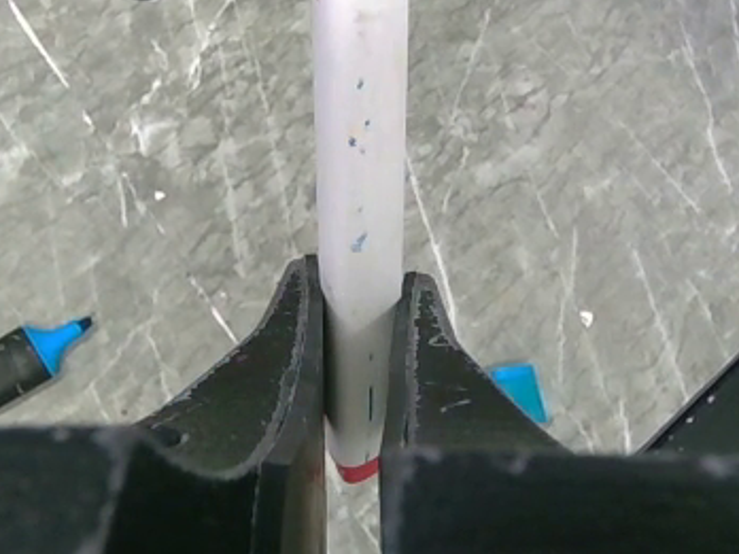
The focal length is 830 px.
[request] So how far away from us is point <614, 325> in this picture? Round it.
[reply] 48 cm.
[request] Which has the larger distance to the camera, point <402, 24> or point <232, 315>?
[reply] Point <232, 315>.
[request] How far back from the lens is point <640, 202>? Round it.
[reply] 51 cm.
